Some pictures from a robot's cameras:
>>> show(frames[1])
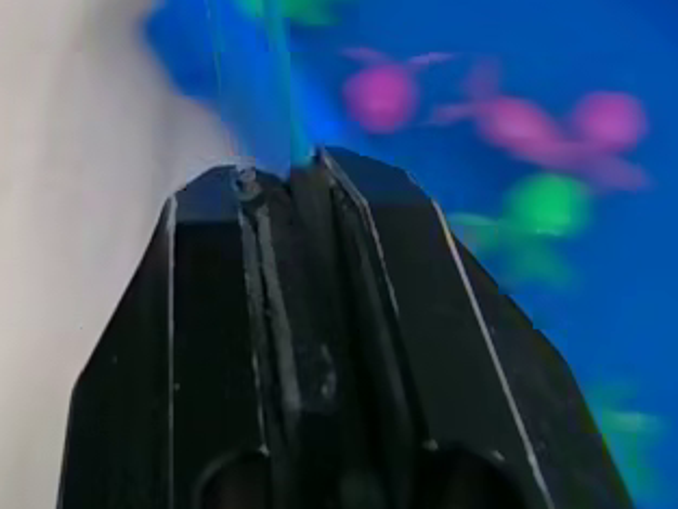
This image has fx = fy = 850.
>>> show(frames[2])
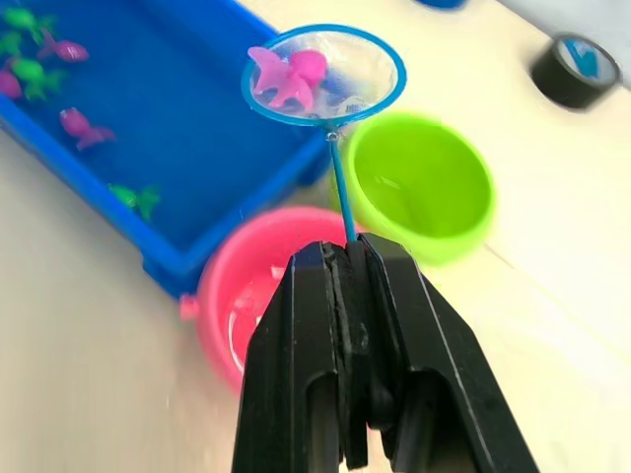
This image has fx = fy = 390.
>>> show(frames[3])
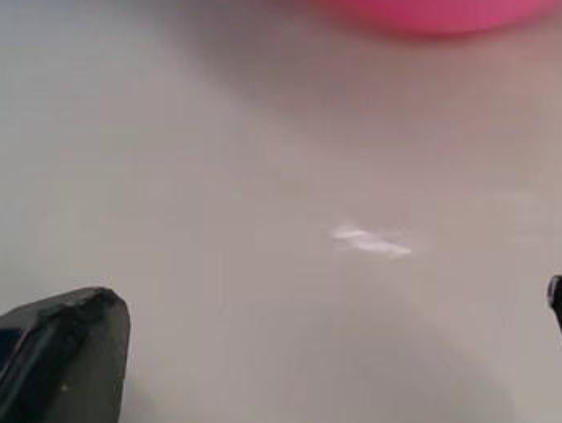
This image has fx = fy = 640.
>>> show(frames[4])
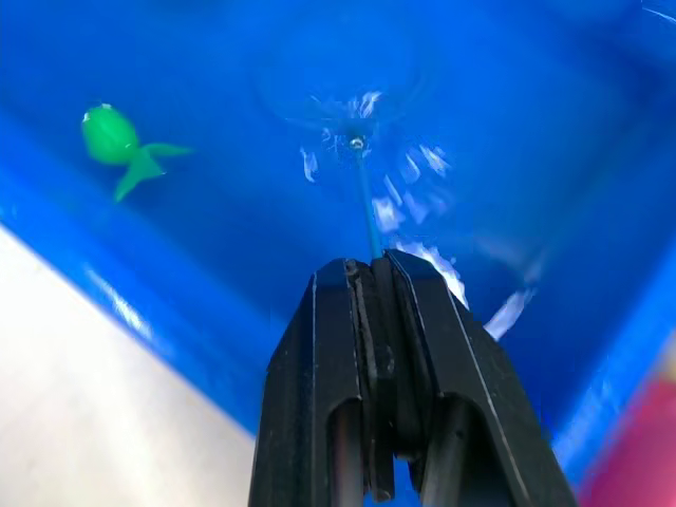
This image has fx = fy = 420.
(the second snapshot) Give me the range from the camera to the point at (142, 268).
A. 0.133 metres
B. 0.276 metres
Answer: B.
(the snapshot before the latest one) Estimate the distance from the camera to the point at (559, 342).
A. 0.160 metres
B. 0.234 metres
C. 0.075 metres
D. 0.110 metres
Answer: D.
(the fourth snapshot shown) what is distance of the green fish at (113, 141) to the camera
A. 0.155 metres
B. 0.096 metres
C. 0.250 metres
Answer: A.
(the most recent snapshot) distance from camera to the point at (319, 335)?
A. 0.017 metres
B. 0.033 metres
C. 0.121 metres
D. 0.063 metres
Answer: D.
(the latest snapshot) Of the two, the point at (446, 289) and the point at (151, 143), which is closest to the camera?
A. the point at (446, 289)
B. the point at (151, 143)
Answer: A.
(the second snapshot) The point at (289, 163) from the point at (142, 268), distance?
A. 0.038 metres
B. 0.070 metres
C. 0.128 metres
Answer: C.
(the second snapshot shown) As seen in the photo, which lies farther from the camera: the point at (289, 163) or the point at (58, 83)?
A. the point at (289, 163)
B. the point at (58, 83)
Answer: B.
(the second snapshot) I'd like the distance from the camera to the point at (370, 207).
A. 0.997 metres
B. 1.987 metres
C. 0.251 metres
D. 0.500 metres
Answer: C.
